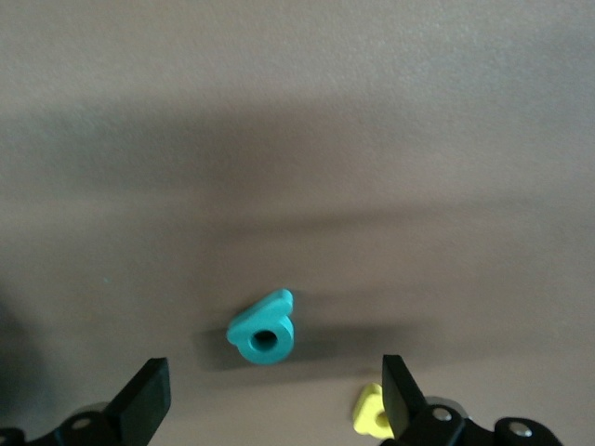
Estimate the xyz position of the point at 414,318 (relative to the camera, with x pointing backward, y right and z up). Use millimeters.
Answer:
(-156, 49, -39)

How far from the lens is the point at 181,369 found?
0.164m

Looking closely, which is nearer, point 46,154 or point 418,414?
point 418,414

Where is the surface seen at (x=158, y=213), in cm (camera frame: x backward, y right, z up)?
(-13.9, -5.5, 0.5)

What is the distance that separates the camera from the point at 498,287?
151mm

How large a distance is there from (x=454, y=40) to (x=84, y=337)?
0.618 feet

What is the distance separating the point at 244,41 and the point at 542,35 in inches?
3.91

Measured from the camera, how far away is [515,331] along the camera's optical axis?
15.8cm

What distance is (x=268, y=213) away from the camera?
0.139 m

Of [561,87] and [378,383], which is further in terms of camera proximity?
[378,383]

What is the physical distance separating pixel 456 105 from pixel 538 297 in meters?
0.091

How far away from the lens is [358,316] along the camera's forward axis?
15.5 cm

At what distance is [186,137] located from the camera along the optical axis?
5.10 inches

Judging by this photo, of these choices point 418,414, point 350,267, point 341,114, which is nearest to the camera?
point 418,414

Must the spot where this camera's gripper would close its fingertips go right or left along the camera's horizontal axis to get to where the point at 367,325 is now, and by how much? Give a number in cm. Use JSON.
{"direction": "right", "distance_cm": 4.0}

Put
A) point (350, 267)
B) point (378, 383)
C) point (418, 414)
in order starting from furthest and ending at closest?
point (378, 383), point (350, 267), point (418, 414)

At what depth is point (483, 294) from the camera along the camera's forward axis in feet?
0.499

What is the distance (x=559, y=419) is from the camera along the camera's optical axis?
17.6 cm

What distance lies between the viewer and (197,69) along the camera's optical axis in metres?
0.122

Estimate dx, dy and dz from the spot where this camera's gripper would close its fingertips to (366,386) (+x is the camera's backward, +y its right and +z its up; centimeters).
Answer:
(-0.4, 4.1, -1.3)

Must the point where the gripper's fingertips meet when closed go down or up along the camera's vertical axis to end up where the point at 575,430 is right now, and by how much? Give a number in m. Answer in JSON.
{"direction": "down", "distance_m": 0.039}

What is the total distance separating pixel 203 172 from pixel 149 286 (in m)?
0.055

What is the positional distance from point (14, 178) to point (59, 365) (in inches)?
3.40

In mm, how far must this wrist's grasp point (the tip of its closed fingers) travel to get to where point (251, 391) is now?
20

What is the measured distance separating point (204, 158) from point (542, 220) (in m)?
0.133

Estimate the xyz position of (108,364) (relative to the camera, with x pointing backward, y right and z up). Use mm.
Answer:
(-163, -88, -63)

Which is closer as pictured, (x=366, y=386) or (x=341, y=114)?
(x=341, y=114)
